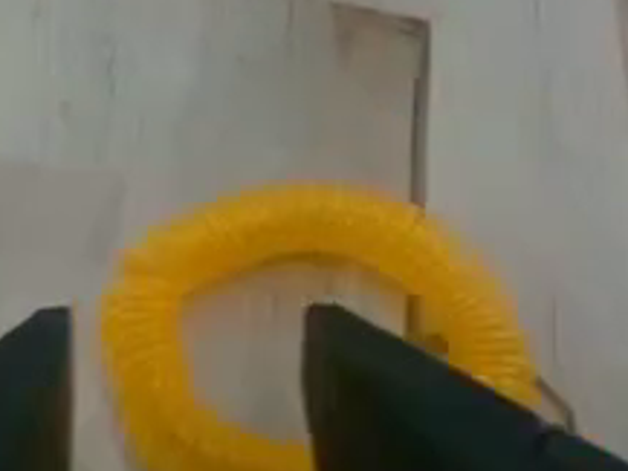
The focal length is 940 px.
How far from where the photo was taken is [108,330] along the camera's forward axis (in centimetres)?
12.2

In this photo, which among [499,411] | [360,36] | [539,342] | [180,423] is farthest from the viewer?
[360,36]

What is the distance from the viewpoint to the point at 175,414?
0.383ft

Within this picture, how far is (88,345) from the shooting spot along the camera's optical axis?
0.12 m

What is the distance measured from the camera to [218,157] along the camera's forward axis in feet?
0.47

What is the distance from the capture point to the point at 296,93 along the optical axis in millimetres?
151

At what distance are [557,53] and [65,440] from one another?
0.11 metres

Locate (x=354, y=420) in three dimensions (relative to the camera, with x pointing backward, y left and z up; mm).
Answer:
(-94, -3, -18)

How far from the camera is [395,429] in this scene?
0.279 feet

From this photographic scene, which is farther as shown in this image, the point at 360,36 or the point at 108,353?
the point at 360,36

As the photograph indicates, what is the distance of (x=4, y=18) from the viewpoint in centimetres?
14.5

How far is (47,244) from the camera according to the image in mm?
128

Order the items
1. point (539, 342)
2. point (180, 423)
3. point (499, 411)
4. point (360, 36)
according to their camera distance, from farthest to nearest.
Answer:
point (360, 36)
point (539, 342)
point (180, 423)
point (499, 411)

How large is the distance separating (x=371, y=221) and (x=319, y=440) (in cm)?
4.3

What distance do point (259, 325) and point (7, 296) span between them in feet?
0.11

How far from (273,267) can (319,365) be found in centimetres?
3.4

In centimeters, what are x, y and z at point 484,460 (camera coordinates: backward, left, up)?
(-7.5, -1.2, -1.7)

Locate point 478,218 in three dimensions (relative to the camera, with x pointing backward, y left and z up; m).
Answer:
(-0.148, -0.024, 0.003)

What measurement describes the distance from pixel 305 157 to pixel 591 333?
0.05 meters

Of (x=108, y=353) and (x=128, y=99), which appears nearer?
(x=108, y=353)

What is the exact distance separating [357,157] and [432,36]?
0.03m

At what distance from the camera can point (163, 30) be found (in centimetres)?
15.1

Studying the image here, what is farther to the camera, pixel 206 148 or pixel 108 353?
pixel 206 148
